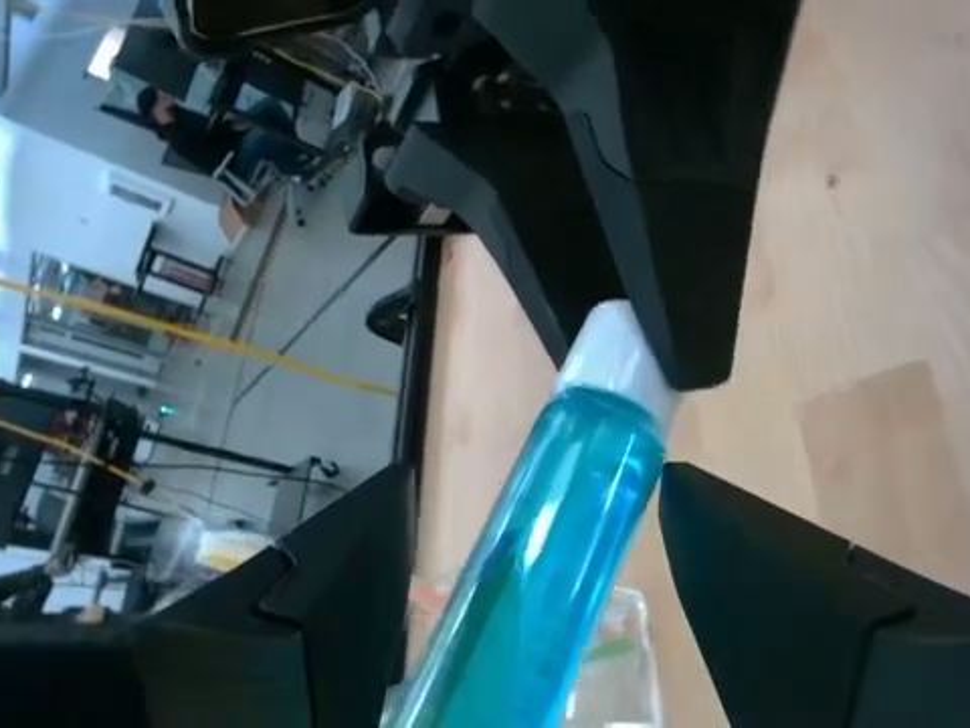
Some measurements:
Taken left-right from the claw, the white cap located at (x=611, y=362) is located 1.2 centimeters to the right.
